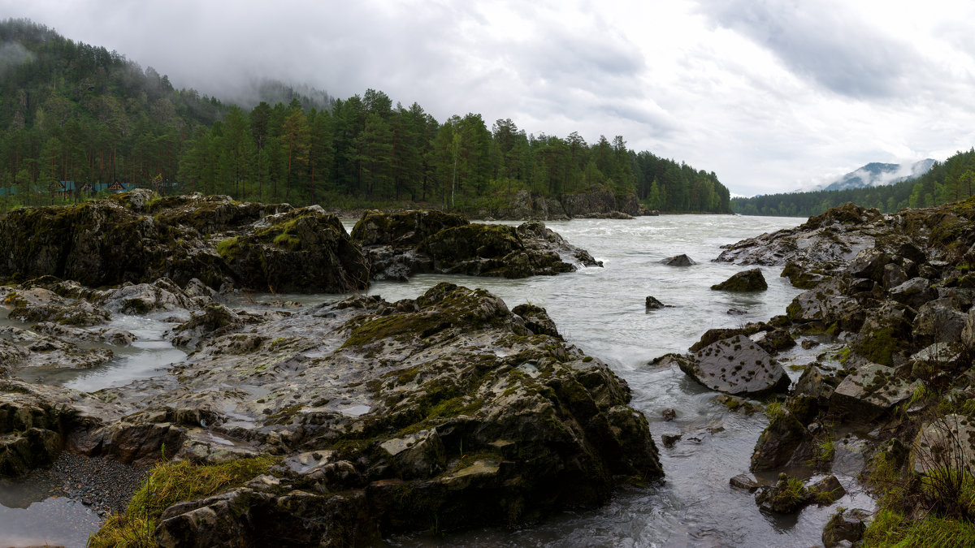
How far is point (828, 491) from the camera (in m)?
4.922
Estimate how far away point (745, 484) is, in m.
5.475
